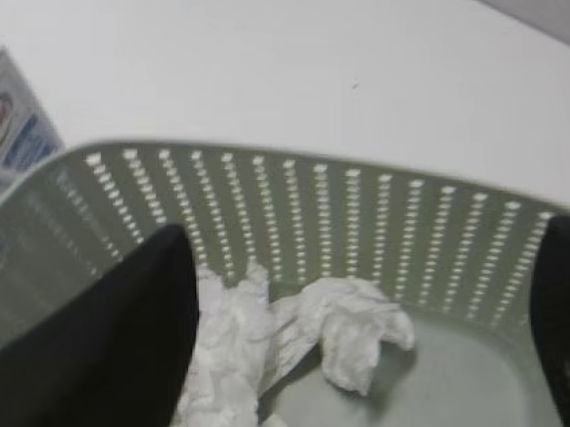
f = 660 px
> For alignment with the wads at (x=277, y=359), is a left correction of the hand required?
yes
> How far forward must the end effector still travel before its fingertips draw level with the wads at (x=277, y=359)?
approximately 102 millimeters
